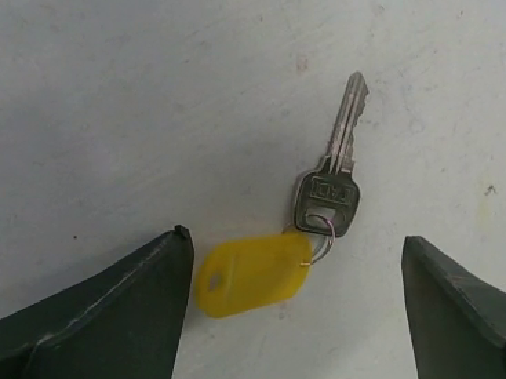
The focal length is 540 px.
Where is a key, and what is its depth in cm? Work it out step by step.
Pixel: (328, 190)
Edge pixels: (316, 232), (365, 84)
Span in pixels = √((365 − 316)² + (232 − 84)²) = 156 px
Physical span ≈ 5.0 cm
Depth = focal length × physical span / span in pixels = 540 × 5.0 / 156 = 17.3 cm
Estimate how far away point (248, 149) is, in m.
0.158
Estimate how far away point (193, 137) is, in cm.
14.8
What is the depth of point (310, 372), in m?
0.192
